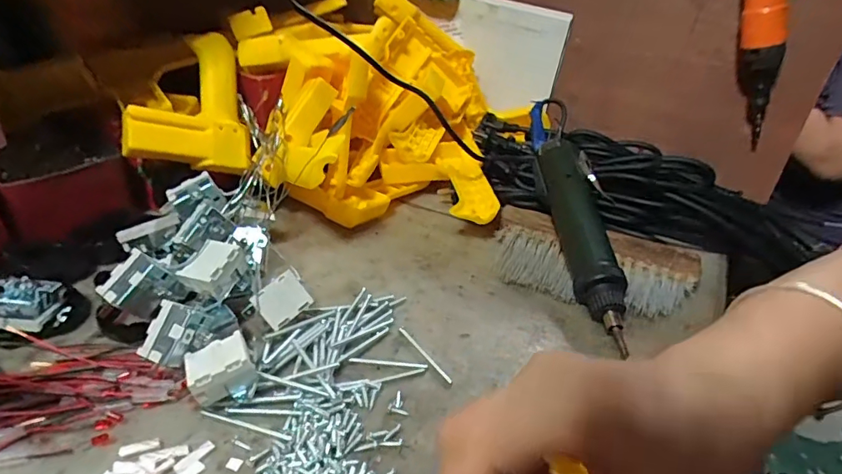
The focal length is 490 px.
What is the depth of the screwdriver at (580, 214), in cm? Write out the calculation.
Edge pixels: (537, 100), (627, 357)
Physical span across the view ≈ 26.3 cm
Span in pixels = √((627 − 537)² + (357 − 100)²) = 272 px
Distance from the camera = focal length × physical span ÷ span in pixels = 490 × 26.3 ÷ 272 = 47.4 cm
